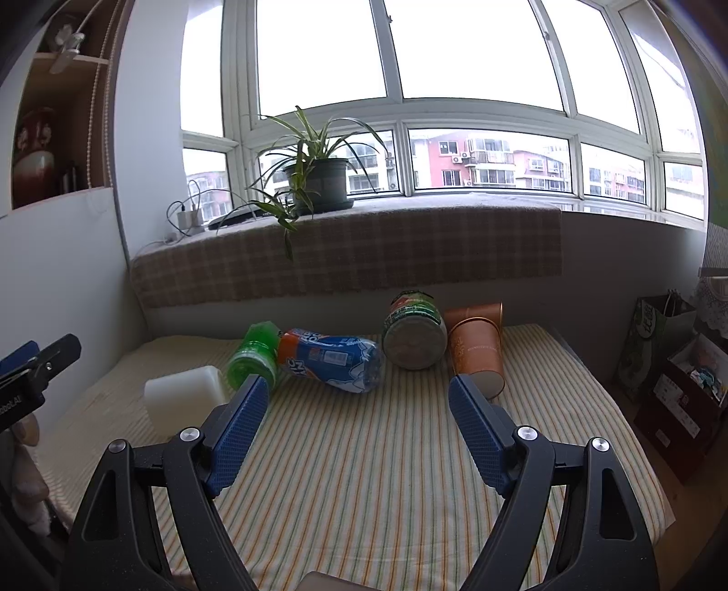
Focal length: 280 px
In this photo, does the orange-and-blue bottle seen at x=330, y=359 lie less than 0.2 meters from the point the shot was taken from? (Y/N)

N

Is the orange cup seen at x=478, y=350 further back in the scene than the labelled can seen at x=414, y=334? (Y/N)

N

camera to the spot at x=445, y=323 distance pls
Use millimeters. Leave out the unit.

361

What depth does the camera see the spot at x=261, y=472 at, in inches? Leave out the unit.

8.7

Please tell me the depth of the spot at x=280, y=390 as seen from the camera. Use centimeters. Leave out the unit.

34.2

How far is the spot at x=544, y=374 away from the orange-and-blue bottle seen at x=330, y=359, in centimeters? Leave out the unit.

27.2

